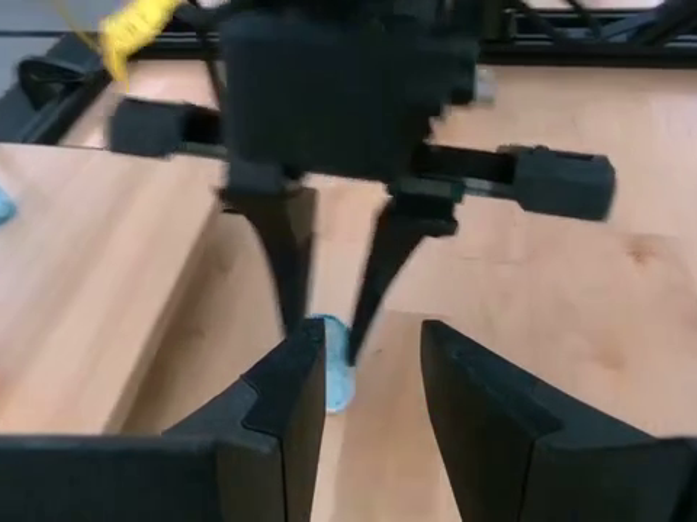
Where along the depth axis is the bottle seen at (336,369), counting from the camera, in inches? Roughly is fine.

8

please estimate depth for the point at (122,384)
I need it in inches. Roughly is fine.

8

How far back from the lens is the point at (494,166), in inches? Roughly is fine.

6

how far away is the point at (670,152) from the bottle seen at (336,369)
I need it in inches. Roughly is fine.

12

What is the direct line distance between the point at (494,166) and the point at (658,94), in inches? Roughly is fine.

13

